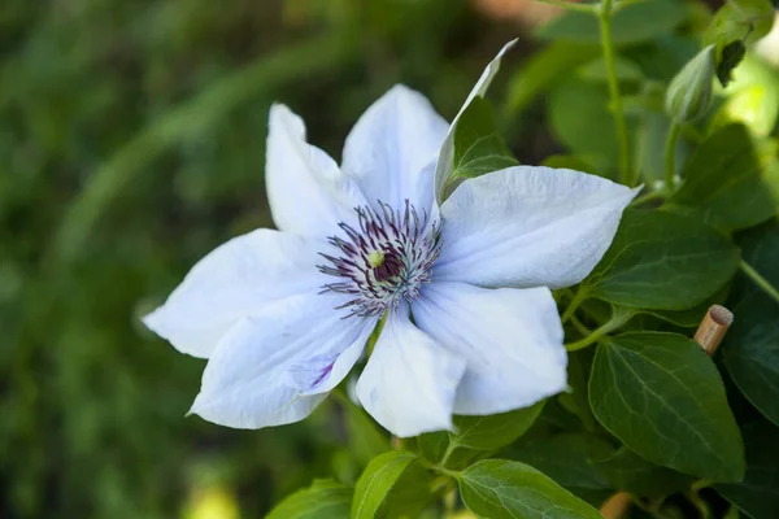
> I'm about to grab the wooden stake at <713, 328>. How wide is it?
0.007 m.
> Not the length, the width: how wide is the flower center?
0.039 m.
> Give me the width of the white petal with pale blue tint at <530, 229>, please.
0.033 m.
